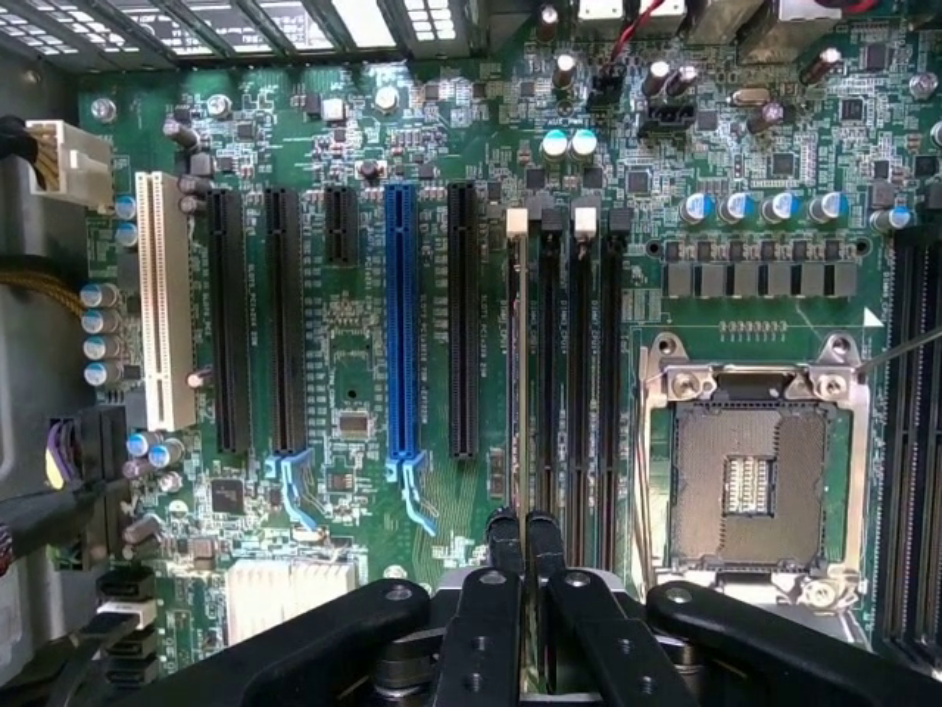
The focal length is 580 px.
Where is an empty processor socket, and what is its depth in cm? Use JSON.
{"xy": [749, 479], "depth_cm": 19.4}
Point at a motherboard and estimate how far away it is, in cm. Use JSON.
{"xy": [355, 396], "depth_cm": 20.3}
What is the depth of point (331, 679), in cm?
8.8
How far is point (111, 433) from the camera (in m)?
0.202
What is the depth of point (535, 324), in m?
0.195
